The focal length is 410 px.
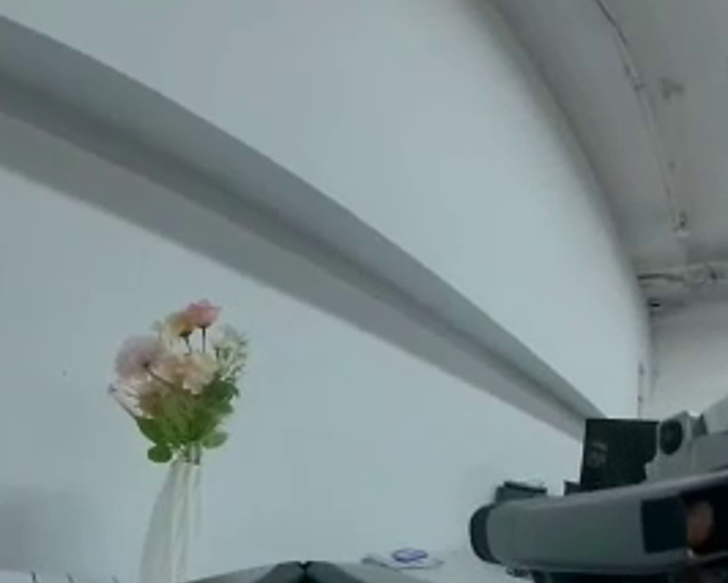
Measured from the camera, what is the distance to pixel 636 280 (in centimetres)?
392.0

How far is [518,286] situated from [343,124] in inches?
34.94

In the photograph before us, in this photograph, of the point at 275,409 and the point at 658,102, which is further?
the point at 658,102

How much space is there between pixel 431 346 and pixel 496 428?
21.61 inches

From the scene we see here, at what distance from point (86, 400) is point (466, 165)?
1.21m

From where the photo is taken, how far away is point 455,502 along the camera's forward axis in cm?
128.6

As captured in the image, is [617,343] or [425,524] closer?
[425,524]

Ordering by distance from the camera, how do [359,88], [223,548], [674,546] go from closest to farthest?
[674,546]
[223,548]
[359,88]

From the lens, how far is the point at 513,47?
2007mm

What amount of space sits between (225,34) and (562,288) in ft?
5.57

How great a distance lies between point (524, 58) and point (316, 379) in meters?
2.11

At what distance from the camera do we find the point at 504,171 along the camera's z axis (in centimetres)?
153.9

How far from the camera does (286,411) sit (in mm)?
849

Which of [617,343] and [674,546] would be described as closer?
[674,546]

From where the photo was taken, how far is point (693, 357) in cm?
396.0

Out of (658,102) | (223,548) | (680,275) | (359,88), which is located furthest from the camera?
(680,275)

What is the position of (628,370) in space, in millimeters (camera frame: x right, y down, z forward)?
(2148, 569, 3076)

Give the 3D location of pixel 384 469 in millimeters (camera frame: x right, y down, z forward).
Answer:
(63, 476, 1047)

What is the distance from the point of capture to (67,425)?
532 millimetres

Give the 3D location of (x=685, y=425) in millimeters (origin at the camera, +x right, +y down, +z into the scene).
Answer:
(163, 60, 177)

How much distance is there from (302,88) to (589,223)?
228.0 centimetres

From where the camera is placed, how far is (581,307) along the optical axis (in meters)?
2.09

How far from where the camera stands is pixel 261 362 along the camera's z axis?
826 millimetres
